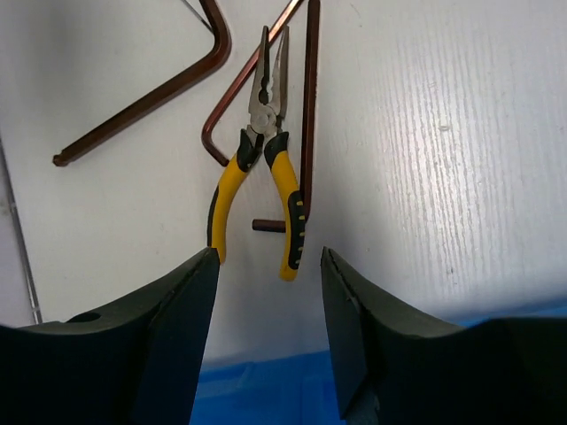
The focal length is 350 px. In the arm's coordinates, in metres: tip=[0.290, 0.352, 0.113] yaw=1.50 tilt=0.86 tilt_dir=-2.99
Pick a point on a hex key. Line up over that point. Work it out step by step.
Hex key: at (215, 57)
Where the gripper would land: (302, 237)
Offset right in the image ≈ -0.063 m
Offset up in the image ≈ 0.121 m
Image right, in the arm's axes = (cos(yaw), sin(yaw)) = (cos(1.50), sin(1.50)) = (0.071, 0.997)
Image up, in the arm's axes = (-sin(yaw), cos(yaw)) = (-0.997, 0.071)
Move = offset right · image right + offset up · image up = -0.063 · (0.071, 0.997) + 0.121 · (-0.997, 0.071) = (-0.125, -0.054) m
Target = tip + move = (0.290, 0.352) + (-0.125, -0.054) = (0.165, 0.298) m
Distance to move = √((-0.125)² + (-0.054)²) = 0.136 m
Lined up already (within 0.02 m)? 0.136 ≥ 0.02, so no
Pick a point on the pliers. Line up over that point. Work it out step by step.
Pliers: at (262, 130)
Where the gripper would land: (302, 237)
Offset right in the image ≈ -0.027 m
Offset up in the image ≈ 0.068 m
Image right, in the arm's axes = (cos(yaw), sin(yaw)) = (cos(1.50), sin(1.50)) = (0.071, 0.997)
Image up, in the arm's axes = (-sin(yaw), cos(yaw)) = (-0.997, 0.071)
Move = offset right · image right + offset up · image up = -0.027 · (0.071, 0.997) + 0.068 · (-0.997, 0.071) = (-0.070, -0.022) m
Target = tip + move = (0.290, 0.352) + (-0.070, -0.022) = (0.220, 0.330) m
Distance to move = √((-0.070)² + (-0.022)²) = 0.073 m
Lined up already (within 0.02 m)? 0.073 ≥ 0.02, so no
